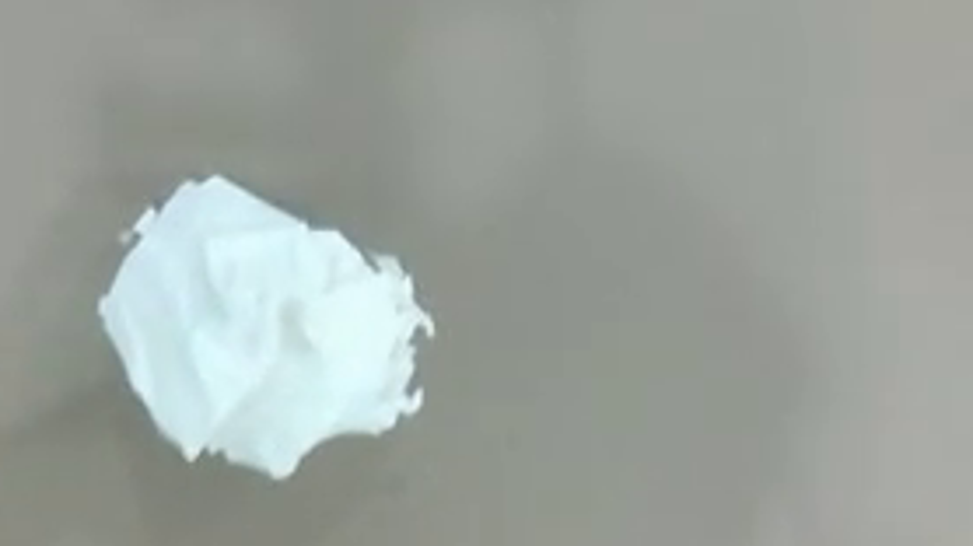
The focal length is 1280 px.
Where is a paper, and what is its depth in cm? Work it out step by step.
Pixel: (264, 337)
Opposite edges: (116, 275), (410, 415)
Size in pixels = √((410 − 116)² + (415 − 275)²) = 326 px
Physical size ≈ 5.5 cm
Distance = focal length × physical size ÷ size in pixels = 1280 × 5.5 ÷ 326 = 21.6 cm
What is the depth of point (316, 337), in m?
0.203
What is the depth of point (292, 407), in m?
0.204
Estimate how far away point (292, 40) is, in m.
0.225
